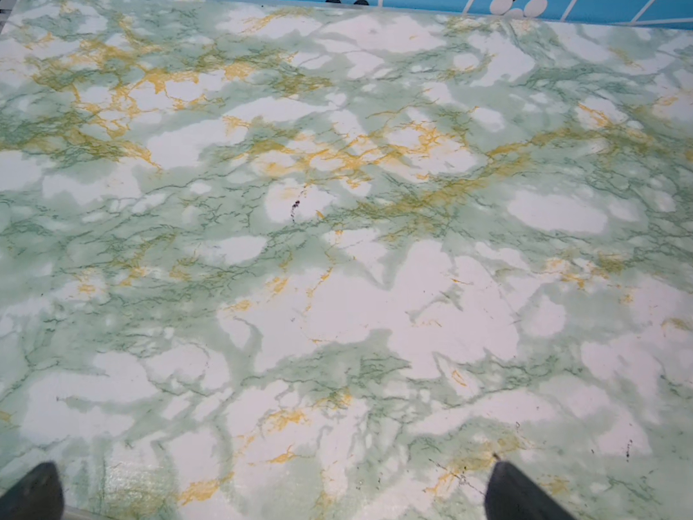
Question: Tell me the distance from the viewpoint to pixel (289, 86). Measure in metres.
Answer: About 0.422 m.

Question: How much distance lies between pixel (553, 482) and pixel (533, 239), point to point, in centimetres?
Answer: I get 17.3 cm.

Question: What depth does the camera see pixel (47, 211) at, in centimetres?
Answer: About 31.9 cm.

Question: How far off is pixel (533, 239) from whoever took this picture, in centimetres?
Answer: The depth is 39.8 cm.

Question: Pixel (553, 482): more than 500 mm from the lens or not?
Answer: no

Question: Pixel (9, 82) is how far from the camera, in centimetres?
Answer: Approximately 36.2 cm.

